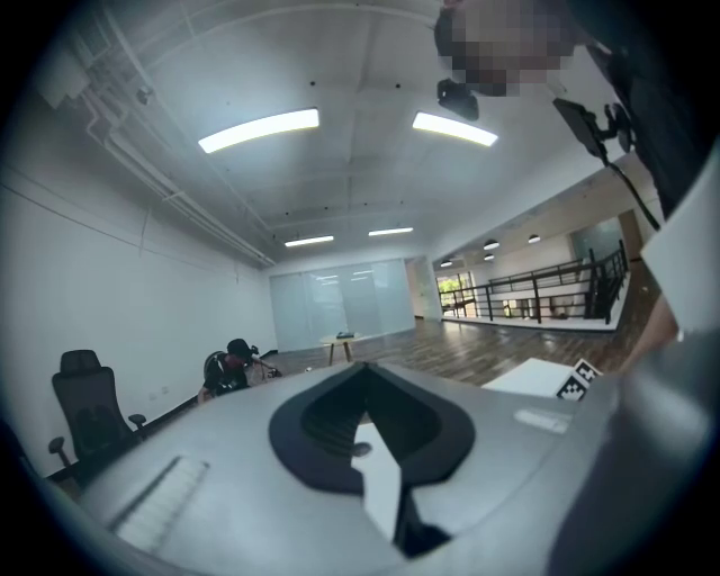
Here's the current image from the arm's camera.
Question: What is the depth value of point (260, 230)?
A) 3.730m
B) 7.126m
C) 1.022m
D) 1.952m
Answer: A

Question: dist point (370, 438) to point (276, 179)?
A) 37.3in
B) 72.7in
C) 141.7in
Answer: C

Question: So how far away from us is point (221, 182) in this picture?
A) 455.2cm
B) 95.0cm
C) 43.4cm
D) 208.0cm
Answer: D

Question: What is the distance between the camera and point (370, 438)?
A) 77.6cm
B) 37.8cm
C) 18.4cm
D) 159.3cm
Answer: B

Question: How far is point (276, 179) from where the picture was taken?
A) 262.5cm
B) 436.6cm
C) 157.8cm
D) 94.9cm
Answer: A

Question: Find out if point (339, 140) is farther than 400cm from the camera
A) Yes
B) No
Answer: B

